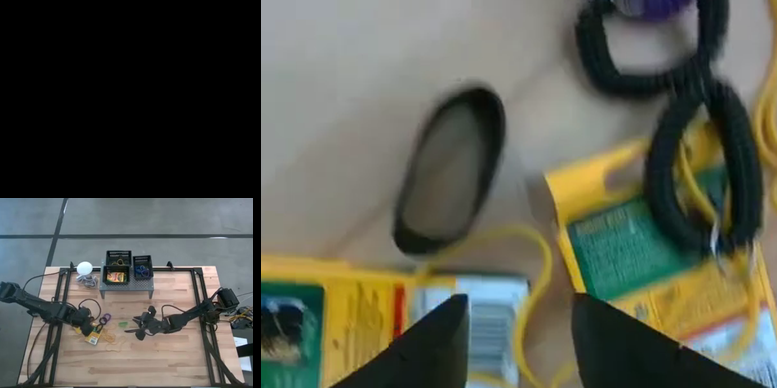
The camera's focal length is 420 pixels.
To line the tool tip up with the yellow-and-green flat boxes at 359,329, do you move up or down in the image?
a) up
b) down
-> b
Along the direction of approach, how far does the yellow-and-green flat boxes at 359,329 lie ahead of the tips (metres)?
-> 0.018 m
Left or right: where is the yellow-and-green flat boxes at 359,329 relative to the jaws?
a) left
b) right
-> a
